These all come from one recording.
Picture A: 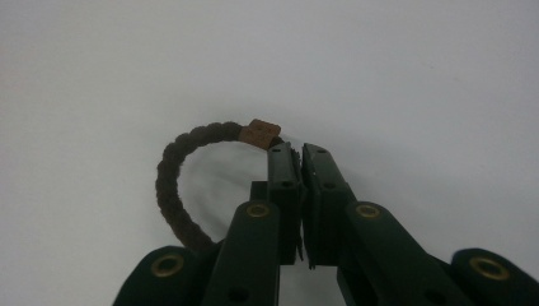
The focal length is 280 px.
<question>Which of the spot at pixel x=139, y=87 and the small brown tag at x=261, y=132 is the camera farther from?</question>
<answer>The spot at pixel x=139, y=87</answer>
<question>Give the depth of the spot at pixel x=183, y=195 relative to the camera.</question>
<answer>136 millimetres</answer>
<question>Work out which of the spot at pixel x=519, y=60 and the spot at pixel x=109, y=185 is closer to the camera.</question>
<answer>The spot at pixel x=109, y=185</answer>
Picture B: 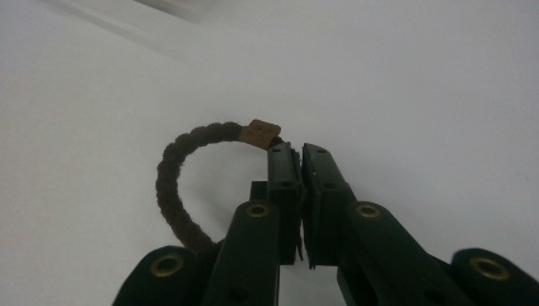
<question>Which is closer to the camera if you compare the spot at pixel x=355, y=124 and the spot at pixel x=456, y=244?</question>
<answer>The spot at pixel x=456, y=244</answer>
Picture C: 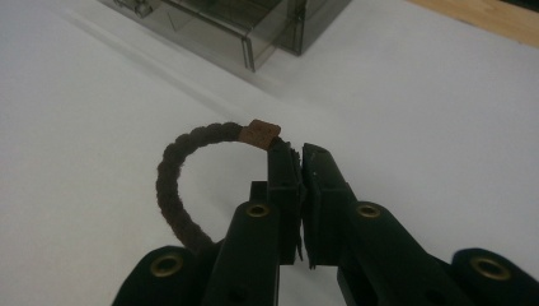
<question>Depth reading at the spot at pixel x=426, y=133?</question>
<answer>213 millimetres</answer>
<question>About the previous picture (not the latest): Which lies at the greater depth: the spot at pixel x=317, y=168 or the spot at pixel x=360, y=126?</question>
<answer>The spot at pixel x=360, y=126</answer>
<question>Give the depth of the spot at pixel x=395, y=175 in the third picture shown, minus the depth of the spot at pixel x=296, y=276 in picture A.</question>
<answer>76 millimetres</answer>
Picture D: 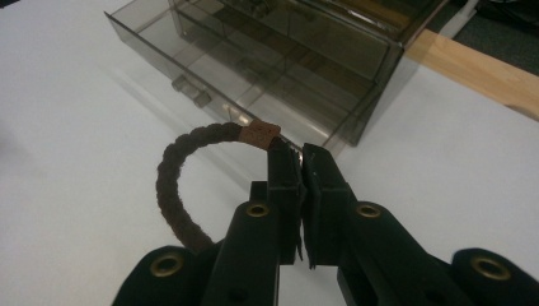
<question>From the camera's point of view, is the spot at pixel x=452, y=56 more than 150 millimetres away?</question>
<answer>Yes</answer>
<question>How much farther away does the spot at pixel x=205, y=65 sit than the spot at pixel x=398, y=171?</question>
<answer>62 millimetres</answer>
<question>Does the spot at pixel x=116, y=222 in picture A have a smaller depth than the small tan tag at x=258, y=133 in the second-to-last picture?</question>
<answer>No</answer>
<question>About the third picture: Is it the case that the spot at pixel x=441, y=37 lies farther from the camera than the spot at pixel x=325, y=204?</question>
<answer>Yes</answer>
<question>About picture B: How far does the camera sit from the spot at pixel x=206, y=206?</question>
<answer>158 millimetres</answer>
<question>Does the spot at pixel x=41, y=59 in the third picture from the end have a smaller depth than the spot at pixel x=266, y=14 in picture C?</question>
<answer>No</answer>
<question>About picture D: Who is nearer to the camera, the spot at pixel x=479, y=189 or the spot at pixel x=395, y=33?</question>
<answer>The spot at pixel x=395, y=33</answer>
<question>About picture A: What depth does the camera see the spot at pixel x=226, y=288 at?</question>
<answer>49 millimetres</answer>
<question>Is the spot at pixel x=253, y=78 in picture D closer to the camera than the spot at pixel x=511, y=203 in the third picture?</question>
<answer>No</answer>
